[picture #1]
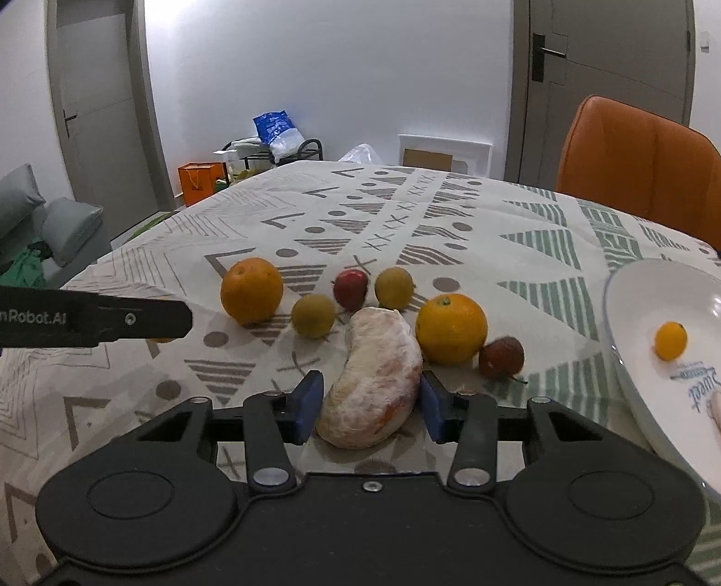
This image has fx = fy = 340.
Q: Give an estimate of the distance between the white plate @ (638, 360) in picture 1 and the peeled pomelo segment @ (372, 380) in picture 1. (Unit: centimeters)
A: 16.6 cm.
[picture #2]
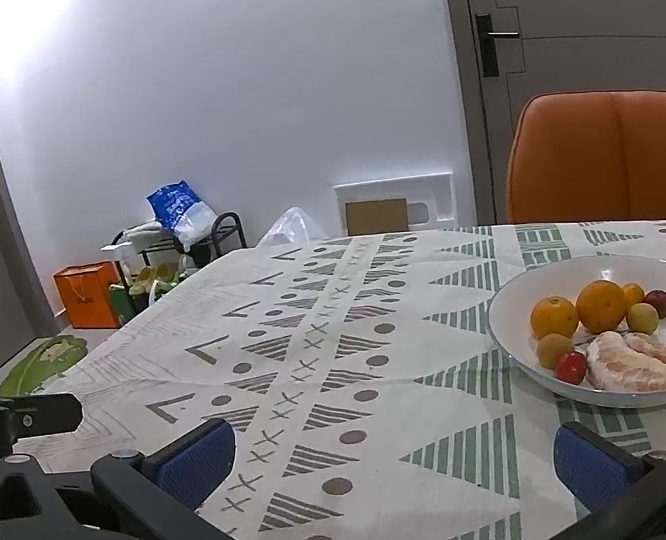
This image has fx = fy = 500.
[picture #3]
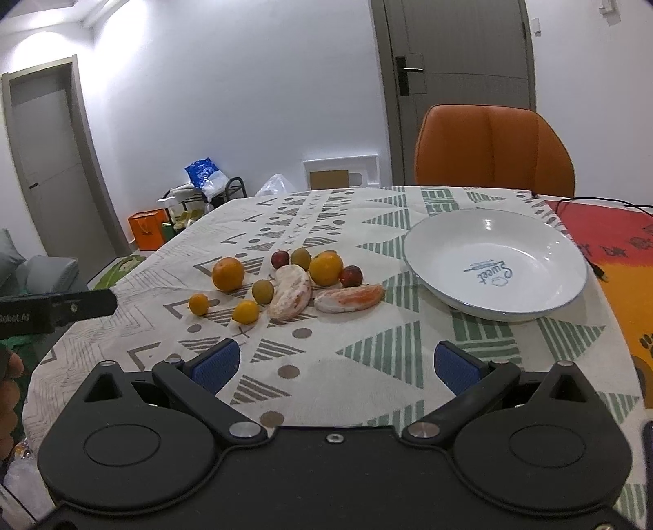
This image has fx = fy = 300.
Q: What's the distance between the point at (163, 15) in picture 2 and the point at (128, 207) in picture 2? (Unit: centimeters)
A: 95.2 cm.
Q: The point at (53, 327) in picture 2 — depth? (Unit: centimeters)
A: 265.4 cm.
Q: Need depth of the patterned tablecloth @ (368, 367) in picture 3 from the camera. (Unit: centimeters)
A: 23.6 cm.
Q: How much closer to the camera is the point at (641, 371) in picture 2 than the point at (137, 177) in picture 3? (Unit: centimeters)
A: 190.2 cm.
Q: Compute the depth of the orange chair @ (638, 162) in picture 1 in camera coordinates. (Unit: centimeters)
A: 47.7 cm.
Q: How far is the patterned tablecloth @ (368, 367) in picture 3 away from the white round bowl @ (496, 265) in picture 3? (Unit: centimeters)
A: 19.8 cm.
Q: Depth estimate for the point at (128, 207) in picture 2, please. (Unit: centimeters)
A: 236.2 cm.
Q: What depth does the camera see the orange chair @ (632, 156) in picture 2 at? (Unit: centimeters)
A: 78.1 cm.
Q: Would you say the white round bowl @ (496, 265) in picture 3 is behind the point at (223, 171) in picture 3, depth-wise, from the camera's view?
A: No.
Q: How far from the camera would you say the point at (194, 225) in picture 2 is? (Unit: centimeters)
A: 206.0 cm.
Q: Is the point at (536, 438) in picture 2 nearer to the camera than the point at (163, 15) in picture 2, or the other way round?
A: The point at (536, 438) in picture 2.
